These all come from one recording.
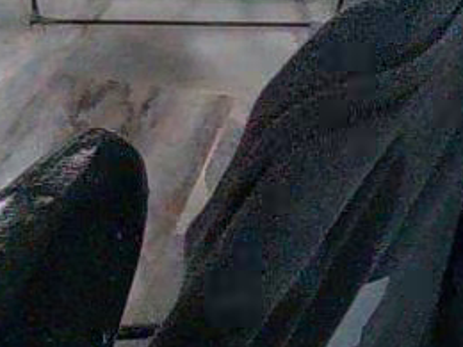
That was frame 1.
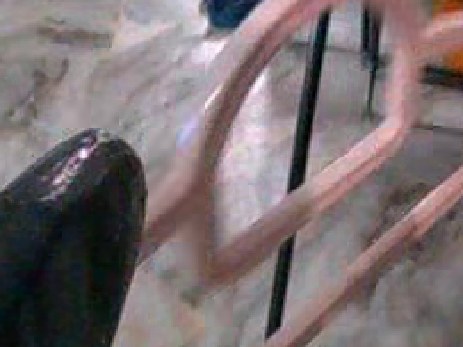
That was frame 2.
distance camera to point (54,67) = 139.9 cm
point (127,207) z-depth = 9.5 cm
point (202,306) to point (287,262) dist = 24.6 cm
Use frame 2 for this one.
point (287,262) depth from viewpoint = 78.7 cm
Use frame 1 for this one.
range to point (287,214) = 12.3 cm
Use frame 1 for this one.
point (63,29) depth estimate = 123.0 cm
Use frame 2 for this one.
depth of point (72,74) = 138.0 cm
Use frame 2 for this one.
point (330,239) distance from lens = 108.2 cm
